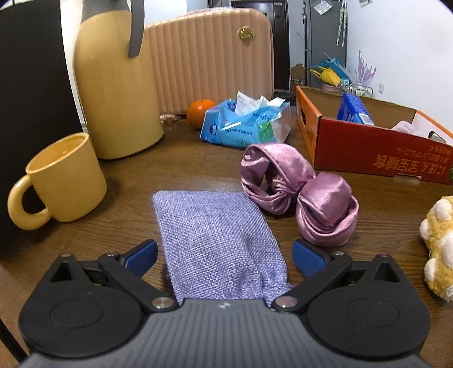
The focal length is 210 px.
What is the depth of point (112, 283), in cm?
7.3
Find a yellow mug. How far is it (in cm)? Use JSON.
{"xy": [57, 181], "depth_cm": 17.5}
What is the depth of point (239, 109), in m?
0.326
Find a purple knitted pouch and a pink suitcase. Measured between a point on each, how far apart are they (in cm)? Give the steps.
Purple knitted pouch: at (218, 241), depth ≈ 13.1 cm
Pink suitcase: at (209, 57), depth ≈ 36.0 cm
Difference across the image ≈ 29.5 cm
Depth difference = 36.0 - 13.1 = 22.9 cm
Distance = sqrt(difference across the image^2 + depth difference^2) = sqrt(29.5^2 + 22.9^2) = 37.3 cm
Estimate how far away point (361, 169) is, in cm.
24.1
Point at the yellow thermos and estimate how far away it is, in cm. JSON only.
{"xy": [113, 85], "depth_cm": 25.5}
